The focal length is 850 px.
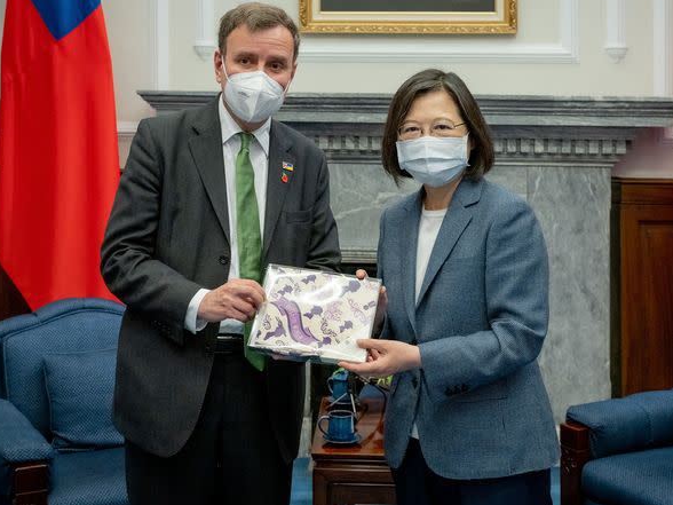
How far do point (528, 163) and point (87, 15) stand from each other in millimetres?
2179

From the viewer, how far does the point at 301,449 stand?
13.6 feet

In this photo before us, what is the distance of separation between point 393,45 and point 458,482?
2932mm

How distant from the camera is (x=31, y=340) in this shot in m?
3.04

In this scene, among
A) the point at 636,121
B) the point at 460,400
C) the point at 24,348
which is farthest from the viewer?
the point at 636,121

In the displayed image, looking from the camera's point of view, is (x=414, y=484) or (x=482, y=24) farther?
(x=482, y=24)

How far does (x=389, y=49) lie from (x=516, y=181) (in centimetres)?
90

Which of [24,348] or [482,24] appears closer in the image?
[24,348]

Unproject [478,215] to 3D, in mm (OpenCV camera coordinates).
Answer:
(279, -72, 1647)

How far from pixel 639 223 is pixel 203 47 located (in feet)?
7.66

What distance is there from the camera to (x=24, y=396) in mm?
2973

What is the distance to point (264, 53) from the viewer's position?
174cm

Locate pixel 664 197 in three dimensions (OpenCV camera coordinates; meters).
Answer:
(1.62, -0.27, 4.12)

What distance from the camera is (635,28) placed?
4.11 m

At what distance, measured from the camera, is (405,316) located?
1.67 meters

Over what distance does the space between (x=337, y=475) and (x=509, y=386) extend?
1.13 m

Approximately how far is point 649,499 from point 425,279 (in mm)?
1438

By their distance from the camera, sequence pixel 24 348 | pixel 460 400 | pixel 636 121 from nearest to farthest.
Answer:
pixel 460 400, pixel 24 348, pixel 636 121

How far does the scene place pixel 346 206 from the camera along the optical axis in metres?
4.13

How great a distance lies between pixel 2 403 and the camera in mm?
2917

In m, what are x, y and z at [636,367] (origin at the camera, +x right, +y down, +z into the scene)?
(1.50, 0.57, 4.19)

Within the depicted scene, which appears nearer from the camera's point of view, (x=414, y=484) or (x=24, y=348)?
(x=414, y=484)

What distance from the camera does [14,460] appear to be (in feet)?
8.02
